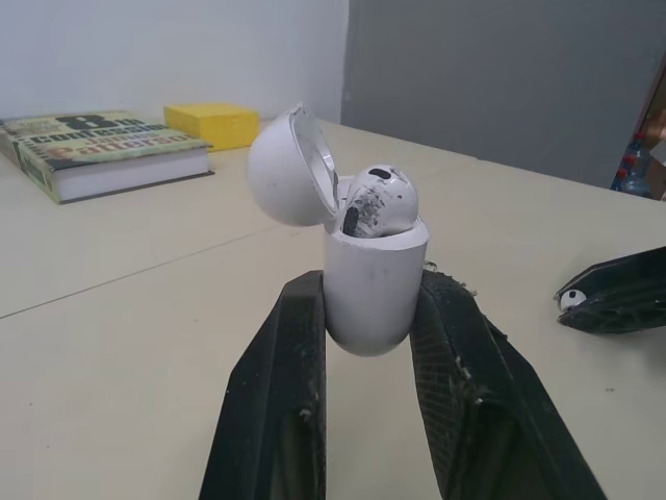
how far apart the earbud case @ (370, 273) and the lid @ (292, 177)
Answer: 2.2cm
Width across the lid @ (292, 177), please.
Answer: 1.7cm
